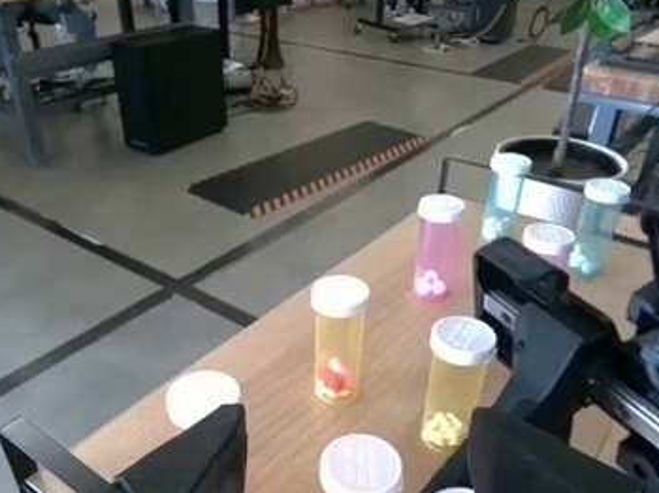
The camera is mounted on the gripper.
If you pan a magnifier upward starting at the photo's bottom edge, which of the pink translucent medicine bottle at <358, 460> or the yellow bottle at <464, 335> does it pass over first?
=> the pink translucent medicine bottle
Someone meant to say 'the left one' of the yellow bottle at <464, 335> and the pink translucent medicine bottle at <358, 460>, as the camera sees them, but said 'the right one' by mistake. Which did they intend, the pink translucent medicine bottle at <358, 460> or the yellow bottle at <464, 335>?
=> the pink translucent medicine bottle
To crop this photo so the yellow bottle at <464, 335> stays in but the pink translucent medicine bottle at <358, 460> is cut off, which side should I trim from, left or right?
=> left
